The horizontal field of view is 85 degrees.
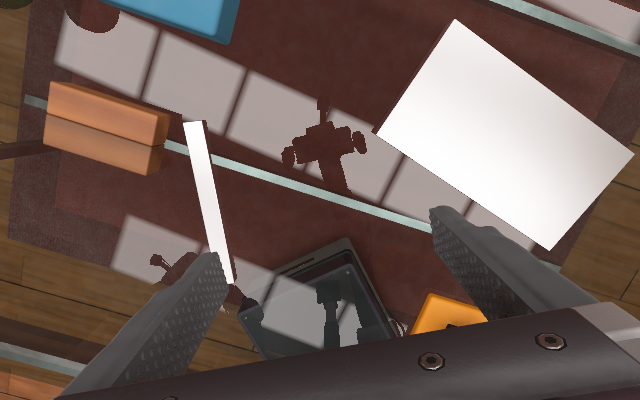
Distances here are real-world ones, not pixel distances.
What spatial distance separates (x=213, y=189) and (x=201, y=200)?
18 millimetres

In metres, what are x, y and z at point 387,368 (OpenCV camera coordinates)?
(0.012, 0.030, 0.063)

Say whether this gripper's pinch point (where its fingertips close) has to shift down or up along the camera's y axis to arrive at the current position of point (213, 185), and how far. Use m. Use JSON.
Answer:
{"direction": "up", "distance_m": 0.042}

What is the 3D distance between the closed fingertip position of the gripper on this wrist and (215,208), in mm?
219

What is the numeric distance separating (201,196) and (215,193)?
15 mm

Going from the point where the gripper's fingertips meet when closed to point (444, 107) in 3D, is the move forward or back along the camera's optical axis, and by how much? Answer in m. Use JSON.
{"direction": "forward", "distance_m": 0.145}

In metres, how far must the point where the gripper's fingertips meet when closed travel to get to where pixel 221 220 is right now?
0.218

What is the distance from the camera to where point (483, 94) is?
1.068 feet

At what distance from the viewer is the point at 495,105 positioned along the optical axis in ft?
1.076

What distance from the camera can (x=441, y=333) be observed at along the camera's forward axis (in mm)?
69

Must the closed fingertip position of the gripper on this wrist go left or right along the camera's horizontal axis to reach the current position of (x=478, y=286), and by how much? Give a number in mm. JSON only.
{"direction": "right", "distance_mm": 53}

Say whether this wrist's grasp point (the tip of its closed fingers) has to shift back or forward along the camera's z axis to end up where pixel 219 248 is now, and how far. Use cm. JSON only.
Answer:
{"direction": "forward", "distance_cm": 19.8}

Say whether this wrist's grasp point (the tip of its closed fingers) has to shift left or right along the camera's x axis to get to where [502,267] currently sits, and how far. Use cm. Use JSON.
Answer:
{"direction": "right", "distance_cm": 5.4}

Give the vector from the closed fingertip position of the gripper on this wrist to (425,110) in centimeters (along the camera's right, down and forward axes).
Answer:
(9.6, -11.1, 14.6)

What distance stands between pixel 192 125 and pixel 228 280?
171 mm

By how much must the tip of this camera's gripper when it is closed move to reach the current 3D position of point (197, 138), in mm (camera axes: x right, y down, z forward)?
(-126, -88, 168)

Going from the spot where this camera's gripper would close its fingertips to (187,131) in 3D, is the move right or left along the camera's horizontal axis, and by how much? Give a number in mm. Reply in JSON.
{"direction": "left", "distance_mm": 135}

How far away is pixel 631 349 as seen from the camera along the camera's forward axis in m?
0.069

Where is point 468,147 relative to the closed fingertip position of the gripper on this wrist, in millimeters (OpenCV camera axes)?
(140, -77, 154)

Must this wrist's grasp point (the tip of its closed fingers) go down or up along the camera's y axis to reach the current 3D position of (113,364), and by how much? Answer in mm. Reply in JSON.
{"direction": "down", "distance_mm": 21}
